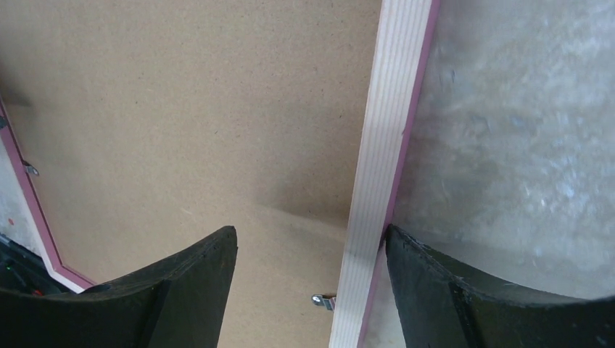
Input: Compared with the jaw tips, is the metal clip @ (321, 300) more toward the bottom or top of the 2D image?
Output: The metal clip @ (321, 300) is nearer the bottom of the 2D image than the jaw tips.
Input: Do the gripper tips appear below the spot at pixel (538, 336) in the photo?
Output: No.
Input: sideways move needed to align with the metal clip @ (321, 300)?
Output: To line the gripper up with the metal clip @ (321, 300), it needs to move 0.3 in right.
